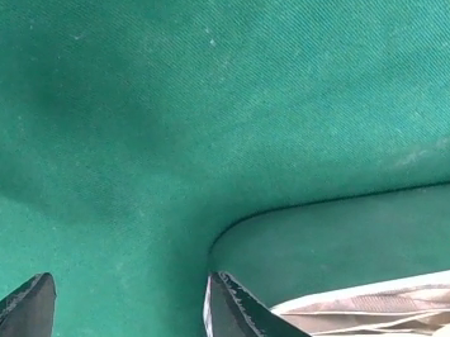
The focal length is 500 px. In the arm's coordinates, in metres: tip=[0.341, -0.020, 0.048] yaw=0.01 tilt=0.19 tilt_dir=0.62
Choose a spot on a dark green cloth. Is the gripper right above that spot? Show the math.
Dark green cloth: at (6, 85)
Spot straight below the gripper: (120, 201)
Offset right in the picture: about -0.031 m
Offset up in the picture: about 0.048 m
Picture right, in the arm's axes = (cos(yaw), sin(yaw)) = (cos(0.01), sin(0.01)) = (1.000, 0.010)
Picture up, in the arm's axes = (-sin(yaw), cos(yaw)) = (-0.010, 1.000)
Move = offset right * picture right + offset up * picture up = -0.031 * (1.000, 0.010) + 0.048 * (-0.010, 1.000) = (-0.031, 0.048) m
Target = tip + move = (0.341, -0.020) + (-0.031, 0.048) = (0.310, 0.028) m
Distance to move = sqrt((-0.031)^2 + 0.048^2) = 0.057 m
Lined up (within 0.02 m)? 0.057 >= 0.02, so no
